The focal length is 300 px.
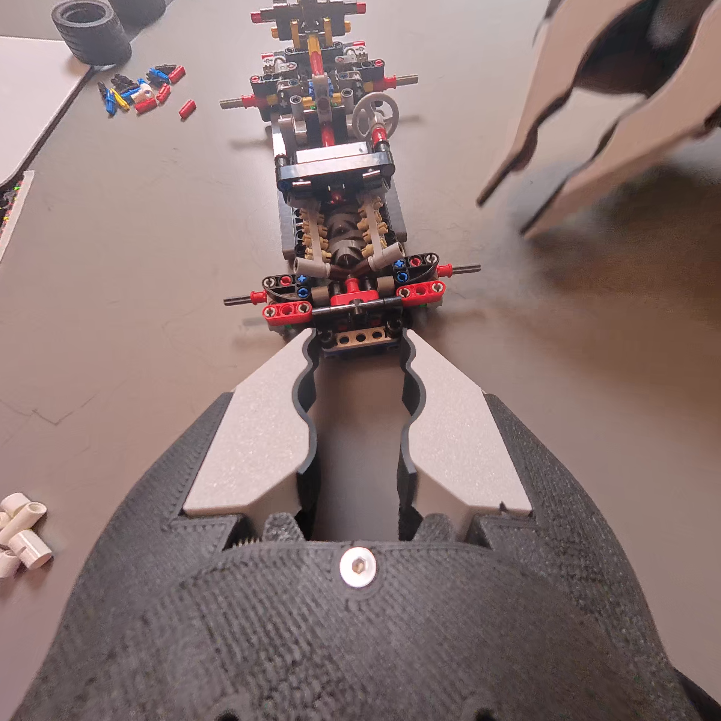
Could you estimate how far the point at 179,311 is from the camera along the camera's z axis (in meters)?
0.174

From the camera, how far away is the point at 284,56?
197mm

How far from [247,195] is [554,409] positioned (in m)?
0.223

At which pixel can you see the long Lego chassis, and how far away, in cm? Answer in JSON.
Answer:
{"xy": [339, 218], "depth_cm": 15.0}

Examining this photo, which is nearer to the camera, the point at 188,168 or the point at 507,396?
the point at 507,396

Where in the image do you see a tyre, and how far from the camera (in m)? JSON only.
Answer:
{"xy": [91, 31], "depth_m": 0.223}

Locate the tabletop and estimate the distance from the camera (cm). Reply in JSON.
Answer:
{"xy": [136, 273], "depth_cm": 18.3}

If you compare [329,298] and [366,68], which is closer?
[329,298]

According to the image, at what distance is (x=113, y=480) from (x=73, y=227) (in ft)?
0.541

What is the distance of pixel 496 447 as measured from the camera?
7.6 cm

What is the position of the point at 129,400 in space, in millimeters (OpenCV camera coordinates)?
(-121, 21, 158)

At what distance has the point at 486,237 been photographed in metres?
0.185

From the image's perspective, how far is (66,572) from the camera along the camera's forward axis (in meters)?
0.134

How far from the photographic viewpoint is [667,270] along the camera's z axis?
174 mm

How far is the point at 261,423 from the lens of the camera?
8.3 cm

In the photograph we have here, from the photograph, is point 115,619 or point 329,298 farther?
point 329,298

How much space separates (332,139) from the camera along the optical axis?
0.582 feet

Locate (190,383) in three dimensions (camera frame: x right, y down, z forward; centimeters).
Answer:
(-9.0, 1.2, 16.1)

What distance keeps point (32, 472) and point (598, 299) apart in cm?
30.8

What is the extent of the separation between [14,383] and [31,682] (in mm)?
134
